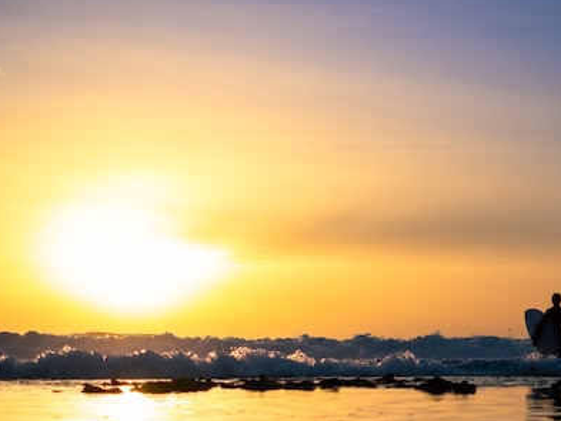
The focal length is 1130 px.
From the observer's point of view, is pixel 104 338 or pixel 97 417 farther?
pixel 104 338

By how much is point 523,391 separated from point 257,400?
6.76 metres

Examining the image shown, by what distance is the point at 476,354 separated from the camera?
68817mm

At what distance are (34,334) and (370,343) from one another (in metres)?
20.4

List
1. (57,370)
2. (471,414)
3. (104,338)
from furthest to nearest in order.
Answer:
(104,338) → (57,370) → (471,414)

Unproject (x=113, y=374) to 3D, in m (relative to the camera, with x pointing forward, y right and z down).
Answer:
(40.95, -5.99, 5.90)

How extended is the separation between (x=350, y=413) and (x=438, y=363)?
23.5 meters

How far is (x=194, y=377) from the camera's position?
4043cm

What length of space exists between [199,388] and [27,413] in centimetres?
910

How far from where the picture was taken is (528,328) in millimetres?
45251

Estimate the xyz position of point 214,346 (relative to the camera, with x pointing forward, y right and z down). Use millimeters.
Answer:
(60680, -3504, 7261)

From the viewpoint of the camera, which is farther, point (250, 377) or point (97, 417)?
point (250, 377)

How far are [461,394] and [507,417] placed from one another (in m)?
7.06

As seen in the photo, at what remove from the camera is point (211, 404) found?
23.7 meters

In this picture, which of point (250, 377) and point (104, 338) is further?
point (104, 338)

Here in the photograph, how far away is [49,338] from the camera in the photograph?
62.8m

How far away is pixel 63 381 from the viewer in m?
36.1

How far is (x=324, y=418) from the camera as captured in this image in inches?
770

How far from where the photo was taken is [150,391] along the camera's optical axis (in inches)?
1133

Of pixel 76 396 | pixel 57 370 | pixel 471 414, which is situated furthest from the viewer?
pixel 57 370

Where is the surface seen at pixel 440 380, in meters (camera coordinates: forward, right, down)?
(27.44, 3.91, 4.16)

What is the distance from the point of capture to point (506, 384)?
3125cm

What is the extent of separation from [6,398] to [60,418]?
6.74 metres
